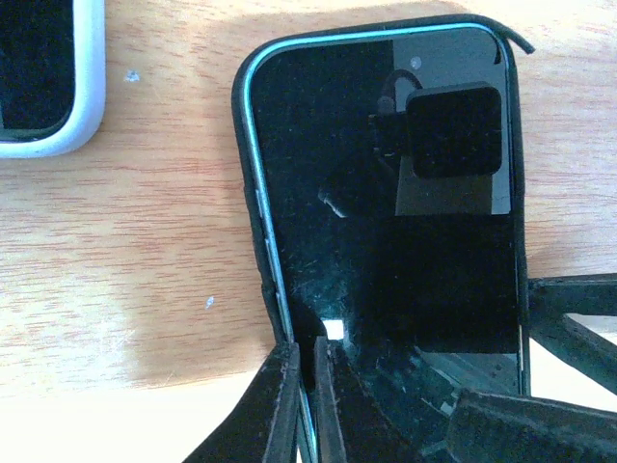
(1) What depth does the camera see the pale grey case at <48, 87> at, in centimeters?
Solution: Its depth is about 7.7 centimeters.
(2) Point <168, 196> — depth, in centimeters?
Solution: It's 9.8 centimeters away.
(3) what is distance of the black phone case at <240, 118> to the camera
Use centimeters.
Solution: The depth is 8.2 centimeters.
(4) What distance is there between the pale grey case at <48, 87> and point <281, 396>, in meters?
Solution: Close to 0.078 meters.
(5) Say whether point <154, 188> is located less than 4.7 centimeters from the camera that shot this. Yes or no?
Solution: No.
